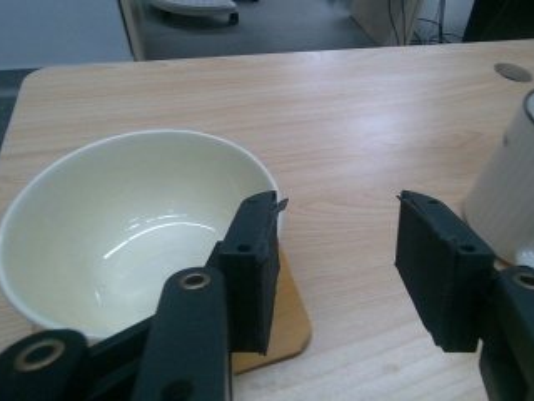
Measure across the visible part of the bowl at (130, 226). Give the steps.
Real size ~ 11.8 cm
Edge pixels: (23, 313), (208, 134)
Size in the image = sqrt((208 - 23)**2 + (313 - 134)**2) = 257 px
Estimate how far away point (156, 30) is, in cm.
169.7
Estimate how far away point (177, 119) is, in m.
0.325
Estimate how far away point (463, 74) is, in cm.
44.3
